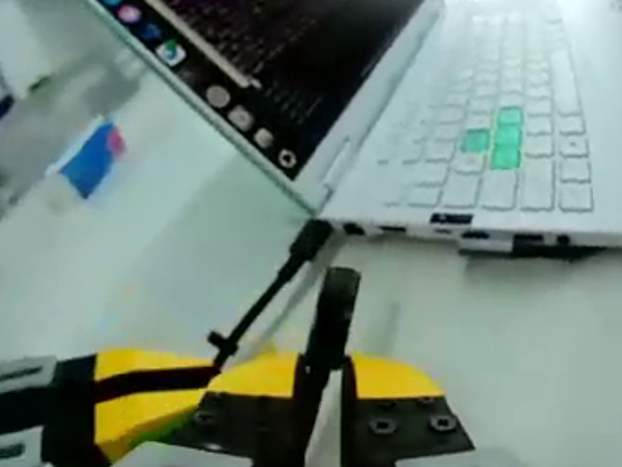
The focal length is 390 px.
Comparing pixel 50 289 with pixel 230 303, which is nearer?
pixel 230 303

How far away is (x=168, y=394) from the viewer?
4.61 inches

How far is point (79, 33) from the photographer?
385.5 centimetres

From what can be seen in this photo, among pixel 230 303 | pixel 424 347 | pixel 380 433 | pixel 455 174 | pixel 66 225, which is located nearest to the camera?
pixel 380 433

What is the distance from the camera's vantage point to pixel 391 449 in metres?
0.070

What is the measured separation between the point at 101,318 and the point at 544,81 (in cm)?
35.3

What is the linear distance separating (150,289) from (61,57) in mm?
5075

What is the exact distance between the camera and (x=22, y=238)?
0.500 meters

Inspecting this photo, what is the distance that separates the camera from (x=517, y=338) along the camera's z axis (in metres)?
0.136

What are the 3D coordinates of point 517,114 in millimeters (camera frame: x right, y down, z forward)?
(120, -66, 194)

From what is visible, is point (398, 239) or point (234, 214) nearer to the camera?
point (398, 239)

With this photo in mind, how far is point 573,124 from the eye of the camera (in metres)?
0.168

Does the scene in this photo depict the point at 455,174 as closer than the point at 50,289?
Yes

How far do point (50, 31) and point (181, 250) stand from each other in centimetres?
518.9

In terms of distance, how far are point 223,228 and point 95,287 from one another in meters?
0.134

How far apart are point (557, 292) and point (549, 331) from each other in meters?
0.019

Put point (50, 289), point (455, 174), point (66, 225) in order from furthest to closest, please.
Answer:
1. point (66, 225)
2. point (50, 289)
3. point (455, 174)

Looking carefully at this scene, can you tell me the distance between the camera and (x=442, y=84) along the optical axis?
0.247 m

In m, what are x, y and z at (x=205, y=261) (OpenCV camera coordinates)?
(-0.071, 0.020, 0.256)

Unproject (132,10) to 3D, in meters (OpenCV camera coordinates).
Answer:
(-0.100, -0.117, 0.169)

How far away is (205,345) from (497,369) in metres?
0.146

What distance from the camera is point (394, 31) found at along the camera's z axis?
292mm

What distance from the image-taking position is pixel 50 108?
0.748 m
